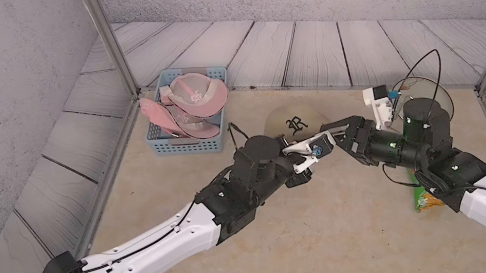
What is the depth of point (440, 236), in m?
0.90
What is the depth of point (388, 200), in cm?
97.3
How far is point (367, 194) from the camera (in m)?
0.98
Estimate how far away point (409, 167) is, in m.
0.63
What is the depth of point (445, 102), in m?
0.98
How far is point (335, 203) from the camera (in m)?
0.97
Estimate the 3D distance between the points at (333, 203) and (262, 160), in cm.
46.3
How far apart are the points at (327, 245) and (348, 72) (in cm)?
57.5
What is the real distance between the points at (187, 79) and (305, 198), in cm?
52.7
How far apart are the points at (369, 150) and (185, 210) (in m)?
0.33
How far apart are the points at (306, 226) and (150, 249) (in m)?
0.51
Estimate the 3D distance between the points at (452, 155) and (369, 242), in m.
0.39
